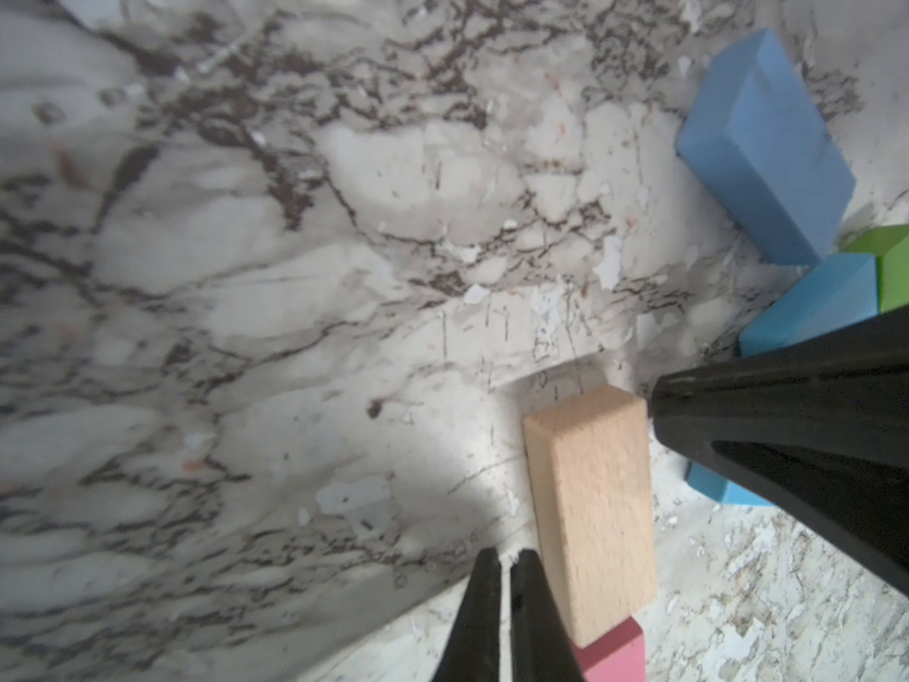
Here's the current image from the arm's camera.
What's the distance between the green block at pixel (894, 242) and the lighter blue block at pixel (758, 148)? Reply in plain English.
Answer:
Just about 9.1 cm.
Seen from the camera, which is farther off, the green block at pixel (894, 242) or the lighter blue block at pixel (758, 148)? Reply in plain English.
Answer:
The green block is deeper.
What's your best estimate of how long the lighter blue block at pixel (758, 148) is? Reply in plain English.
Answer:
It comes to about 6.5 cm.
